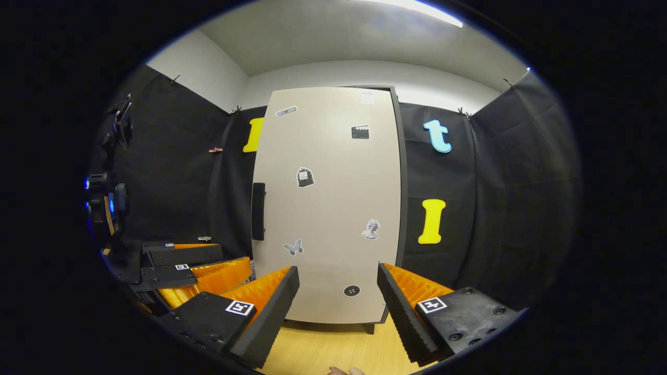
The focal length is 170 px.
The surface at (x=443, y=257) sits 79.0 cm from the camera.
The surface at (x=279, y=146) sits 42.4 cm from the camera.
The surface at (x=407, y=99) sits 99.6 cm from the camera.
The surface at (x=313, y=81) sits 120.9 cm from the camera.
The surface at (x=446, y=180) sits 84.0 cm from the camera.
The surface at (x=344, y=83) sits 113.9 cm from the camera.
